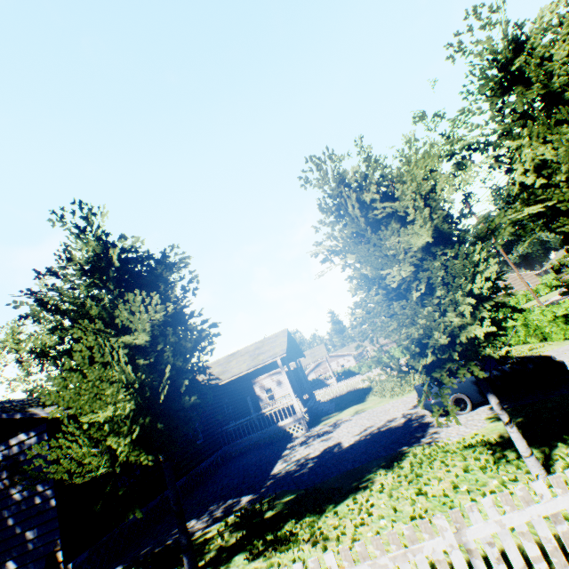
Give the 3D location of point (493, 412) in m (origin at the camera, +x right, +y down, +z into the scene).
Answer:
(6.55, 4.02, 8.90)

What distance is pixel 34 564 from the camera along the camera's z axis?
22.8ft

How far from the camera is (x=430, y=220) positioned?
561 centimetres

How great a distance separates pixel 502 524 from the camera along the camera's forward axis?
11.0ft

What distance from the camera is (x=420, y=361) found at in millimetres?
5148

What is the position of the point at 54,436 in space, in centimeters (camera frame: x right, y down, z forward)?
(-640, 422, 792)

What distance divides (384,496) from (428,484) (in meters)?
0.92

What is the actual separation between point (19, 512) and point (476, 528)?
1038 cm

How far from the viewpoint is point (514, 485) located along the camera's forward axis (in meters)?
4.94

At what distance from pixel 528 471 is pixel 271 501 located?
19.6 ft

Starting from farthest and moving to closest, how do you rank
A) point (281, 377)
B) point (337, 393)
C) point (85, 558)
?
point (281, 377), point (337, 393), point (85, 558)

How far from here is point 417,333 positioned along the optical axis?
5.40 meters

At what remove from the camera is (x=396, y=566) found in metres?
4.10

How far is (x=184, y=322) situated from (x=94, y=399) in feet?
7.62

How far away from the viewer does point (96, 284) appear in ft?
21.0

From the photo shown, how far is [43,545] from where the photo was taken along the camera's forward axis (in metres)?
7.02

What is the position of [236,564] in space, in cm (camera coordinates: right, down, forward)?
(-86, 509, 516)

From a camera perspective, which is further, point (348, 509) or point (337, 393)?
point (337, 393)

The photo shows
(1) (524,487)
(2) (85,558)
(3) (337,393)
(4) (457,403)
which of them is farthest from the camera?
(3) (337,393)

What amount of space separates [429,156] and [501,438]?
6754 mm

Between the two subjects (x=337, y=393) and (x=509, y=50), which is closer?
(x=509, y=50)

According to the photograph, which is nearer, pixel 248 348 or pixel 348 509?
pixel 348 509

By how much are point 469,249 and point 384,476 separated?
562cm
